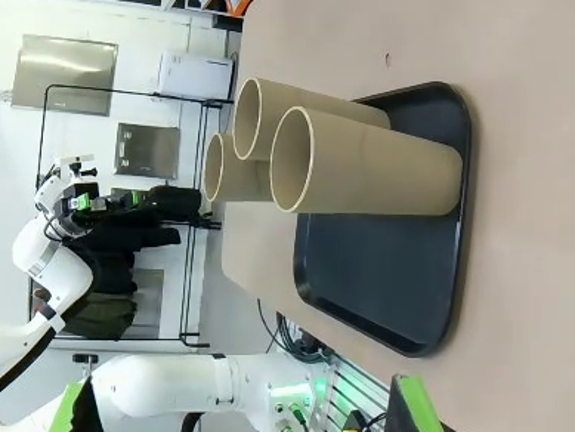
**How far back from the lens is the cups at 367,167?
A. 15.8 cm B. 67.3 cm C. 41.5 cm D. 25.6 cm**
C

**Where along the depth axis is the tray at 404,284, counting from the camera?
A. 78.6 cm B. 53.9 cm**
B

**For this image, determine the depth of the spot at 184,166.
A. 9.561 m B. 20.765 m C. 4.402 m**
C

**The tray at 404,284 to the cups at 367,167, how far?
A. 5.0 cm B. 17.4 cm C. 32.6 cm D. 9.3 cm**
B

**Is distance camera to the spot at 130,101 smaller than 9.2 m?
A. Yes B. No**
A

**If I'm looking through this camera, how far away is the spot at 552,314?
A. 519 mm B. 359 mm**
B

